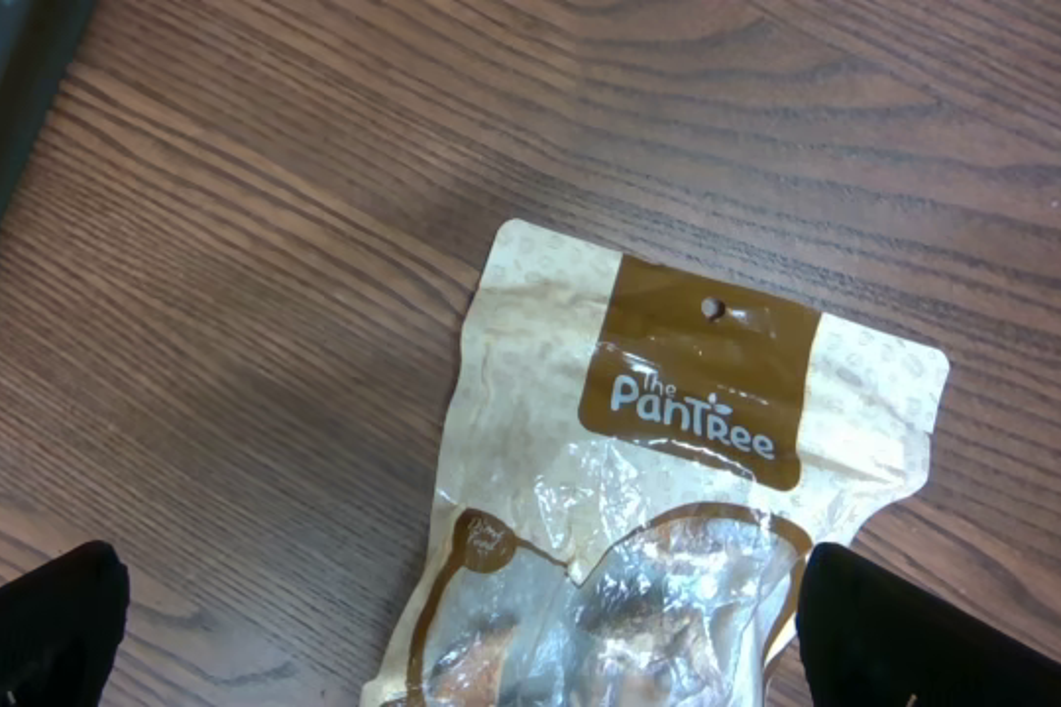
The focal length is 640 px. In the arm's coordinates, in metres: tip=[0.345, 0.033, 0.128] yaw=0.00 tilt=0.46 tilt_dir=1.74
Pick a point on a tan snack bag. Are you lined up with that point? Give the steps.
Tan snack bag: pixel (692, 423)
Going straight down, the gripper lands at: (478, 455)
Error right in the image ≈ 0.066 m
Error up in the image ≈ 0.013 m
Image right, in the arm's axes = (cos(yaw), sin(yaw)) = (cos(0.00), sin(0.00)) = (1.000, 0.000)
Image up, in the arm's axes = (-sin(yaw), cos(yaw)) = (0.000, 1.000)
Move = error right × image right + error up × image up = 0.066 × (1.000, 0.000) + 0.013 × (0.000, 1.000) = (0.066, 0.013) m
New position = tip + move = (0.345, 0.033) + (0.066, 0.013) = (0.411, 0.046) m
Distance to move = √(0.066² + 0.013²) = 0.067 m
Lined up (within 0.02 m)? 0.067 ≥ 0.02, so no
